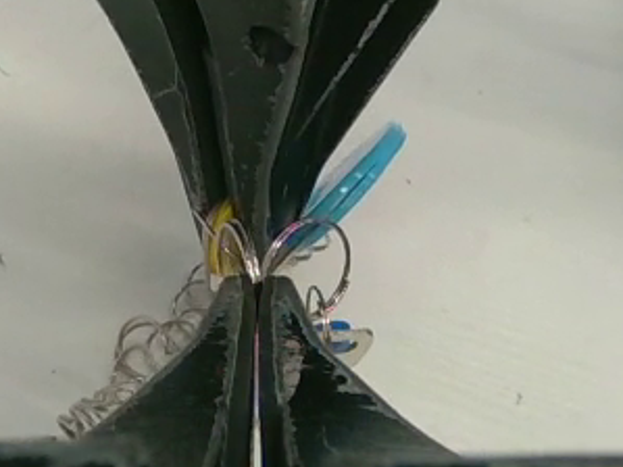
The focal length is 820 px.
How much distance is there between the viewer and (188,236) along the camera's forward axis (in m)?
0.332

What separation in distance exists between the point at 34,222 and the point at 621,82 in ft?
0.965

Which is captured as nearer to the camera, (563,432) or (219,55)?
(219,55)

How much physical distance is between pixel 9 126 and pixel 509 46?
25.1 cm

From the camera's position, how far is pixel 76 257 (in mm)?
320

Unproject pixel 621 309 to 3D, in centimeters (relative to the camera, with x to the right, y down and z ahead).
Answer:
(12.5, 3.0, 33.7)

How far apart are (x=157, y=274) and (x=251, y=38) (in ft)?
0.676

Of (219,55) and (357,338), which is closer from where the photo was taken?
(219,55)

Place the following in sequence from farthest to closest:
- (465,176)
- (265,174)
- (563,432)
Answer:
(465,176)
(563,432)
(265,174)

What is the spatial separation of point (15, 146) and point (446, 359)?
0.202 m

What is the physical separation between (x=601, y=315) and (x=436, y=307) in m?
0.067

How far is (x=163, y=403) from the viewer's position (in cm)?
8.9

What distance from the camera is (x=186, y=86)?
145 millimetres

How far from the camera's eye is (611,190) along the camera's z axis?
1.223 feet

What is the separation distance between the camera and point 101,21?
1.308 feet

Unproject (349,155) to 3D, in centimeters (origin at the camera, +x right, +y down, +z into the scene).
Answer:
(1.6, -3.5, 36.5)

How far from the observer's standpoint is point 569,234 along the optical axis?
356 millimetres

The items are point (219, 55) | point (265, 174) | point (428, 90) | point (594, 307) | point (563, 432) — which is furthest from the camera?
point (428, 90)

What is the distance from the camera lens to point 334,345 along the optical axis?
12.23 inches

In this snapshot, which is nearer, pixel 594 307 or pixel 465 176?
pixel 594 307

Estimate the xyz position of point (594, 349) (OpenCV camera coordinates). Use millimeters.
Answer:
(110, 45, 325)

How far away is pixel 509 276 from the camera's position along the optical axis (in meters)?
0.340

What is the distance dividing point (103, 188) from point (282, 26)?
0.237m
